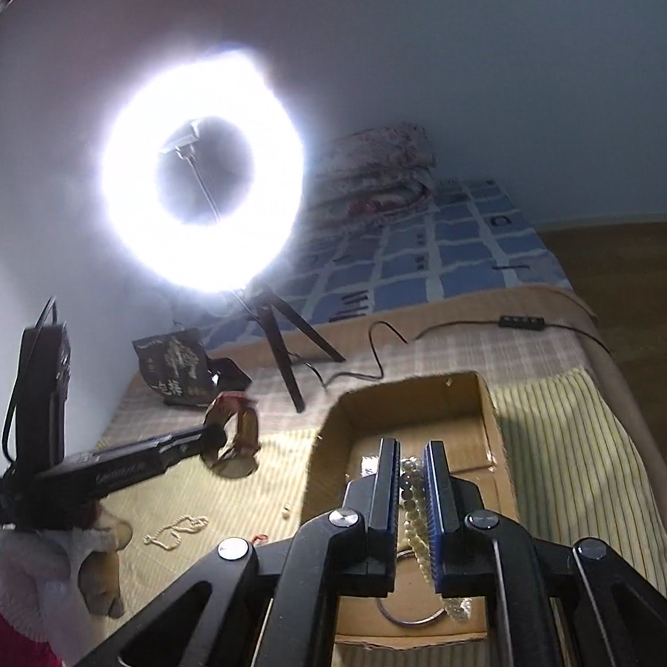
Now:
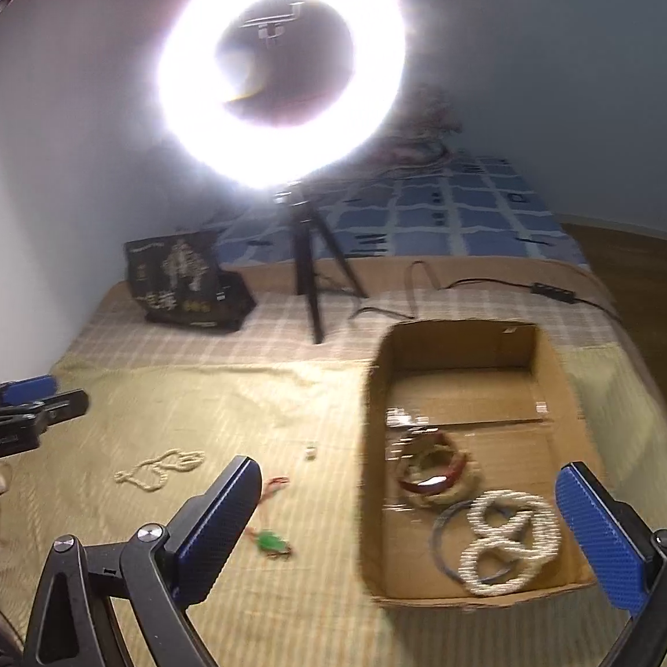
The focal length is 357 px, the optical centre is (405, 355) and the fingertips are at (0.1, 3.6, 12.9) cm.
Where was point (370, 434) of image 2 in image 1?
[309, 499]
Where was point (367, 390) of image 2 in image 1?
[310, 460]
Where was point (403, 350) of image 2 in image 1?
[357, 414]
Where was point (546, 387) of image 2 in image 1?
[489, 433]
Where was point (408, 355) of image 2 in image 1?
[363, 417]
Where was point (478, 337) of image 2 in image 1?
[424, 392]
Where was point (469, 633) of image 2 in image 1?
out of view
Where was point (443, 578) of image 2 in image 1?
[381, 618]
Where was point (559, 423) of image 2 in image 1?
[498, 468]
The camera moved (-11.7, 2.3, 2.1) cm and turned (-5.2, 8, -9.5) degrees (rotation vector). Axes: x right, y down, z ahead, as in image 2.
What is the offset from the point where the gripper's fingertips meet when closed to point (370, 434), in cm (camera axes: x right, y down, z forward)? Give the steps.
Match in image 1: (309, 499)
Lens distortion: too large to triangulate
Estimated depth: about 28.2 cm
Right of the camera: about -2.8 cm
Down from the camera: about 6.4 cm
Offset = (right, down, depth) - fingertips = (-2.8, 6.4, 28.2) - (0.1, 3.6, 12.9) = (-2.9, 2.8, 15.3) cm
Would closing now pinch that exact spot? no
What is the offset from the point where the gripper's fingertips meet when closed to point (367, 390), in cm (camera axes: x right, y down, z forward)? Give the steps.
Match in image 1: (310, 460)
Lens distortion: small
Without the rotation = (310, 460) rotated by (5.2, -8, 9.5) degrees = (243, 408)
Shift in x = 243 - 367 = -124 px
Pixels from centre = 243 - 405 = -162 px
Depth = (focal length * move right - pixels from centre * move ahead) / shift = (357 * (-11.7) - (-162) * 2.1) / (-124) = (-4176.9 - (-340.2)) / (-124) = -3836.7 / (-124) = 30.9 cm
Right of the camera = (x - centre x) * depth / focal length = (367 - 405) * 30.9 / 357 = -3.3 cm
Down from the camera = (y - centre y) * depth / focal length = (390 - 355) * 30.9 / 357 = 3.0 cm
Offset = (right, down, depth) - fingertips = (-3.3, 3.0, 30.9) - (0.1, 3.6, 12.9) = (-3.4, -0.6, 18.0) cm
Would closing now pinch that exact spot? no
